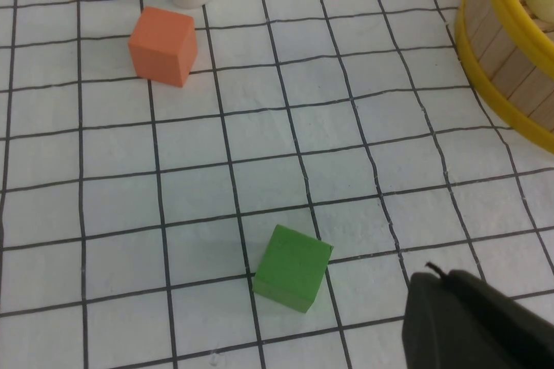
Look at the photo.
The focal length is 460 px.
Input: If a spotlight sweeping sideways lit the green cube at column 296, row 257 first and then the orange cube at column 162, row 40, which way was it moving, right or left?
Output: left
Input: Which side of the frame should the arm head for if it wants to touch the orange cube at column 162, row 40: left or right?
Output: left
